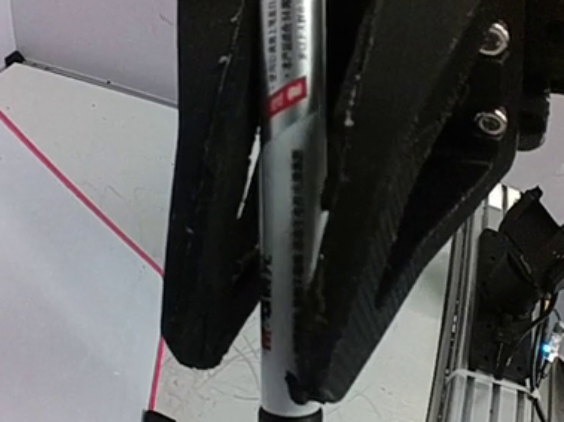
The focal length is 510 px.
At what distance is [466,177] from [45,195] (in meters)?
0.327

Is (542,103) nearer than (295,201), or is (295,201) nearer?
(295,201)

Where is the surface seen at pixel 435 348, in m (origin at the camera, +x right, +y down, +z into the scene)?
(0.158, 0.141, 0.492)

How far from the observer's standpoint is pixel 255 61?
0.078m

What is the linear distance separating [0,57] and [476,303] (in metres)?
0.783

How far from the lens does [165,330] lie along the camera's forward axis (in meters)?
0.079

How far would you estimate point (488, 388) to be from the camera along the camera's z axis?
0.452 metres

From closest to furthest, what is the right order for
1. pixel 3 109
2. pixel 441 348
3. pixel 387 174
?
pixel 387 174, pixel 441 348, pixel 3 109

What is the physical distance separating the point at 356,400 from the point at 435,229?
0.391 m

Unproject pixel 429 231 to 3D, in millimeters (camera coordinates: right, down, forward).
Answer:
(27, 4, 90)

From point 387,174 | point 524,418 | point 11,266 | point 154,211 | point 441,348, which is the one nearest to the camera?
point 387,174

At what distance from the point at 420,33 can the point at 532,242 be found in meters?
0.427

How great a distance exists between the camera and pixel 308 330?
0.220 ft

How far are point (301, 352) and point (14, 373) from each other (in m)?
0.277

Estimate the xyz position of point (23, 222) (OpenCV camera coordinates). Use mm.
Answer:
(-179, 7, 320)

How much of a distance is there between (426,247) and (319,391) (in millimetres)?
36

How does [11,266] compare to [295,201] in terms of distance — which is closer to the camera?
[295,201]

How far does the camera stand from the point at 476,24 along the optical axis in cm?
6.7

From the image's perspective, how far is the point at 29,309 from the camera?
0.987 feet

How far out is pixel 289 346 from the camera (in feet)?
0.242

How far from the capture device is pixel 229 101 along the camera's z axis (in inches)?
3.05

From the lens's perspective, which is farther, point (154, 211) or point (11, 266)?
point (154, 211)

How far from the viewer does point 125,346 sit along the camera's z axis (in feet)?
1.232
